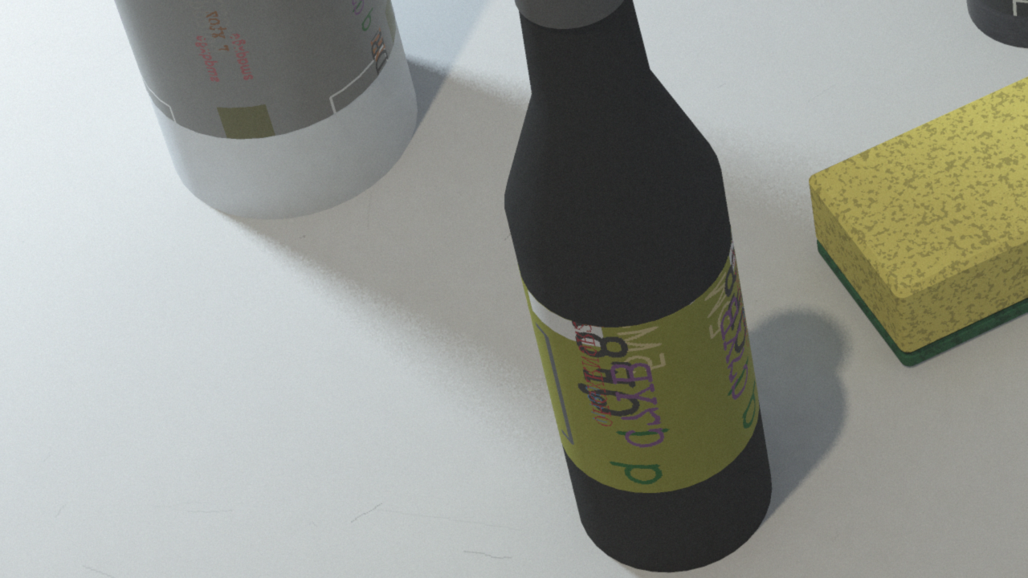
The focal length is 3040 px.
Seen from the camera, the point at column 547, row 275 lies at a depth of 81.9 centimetres.
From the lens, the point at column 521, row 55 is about 106.5 centimetres away.
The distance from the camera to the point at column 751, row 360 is 87.7 centimetres.
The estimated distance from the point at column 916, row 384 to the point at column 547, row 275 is 17.2 centimetres.
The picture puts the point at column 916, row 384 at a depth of 94.1 centimetres.
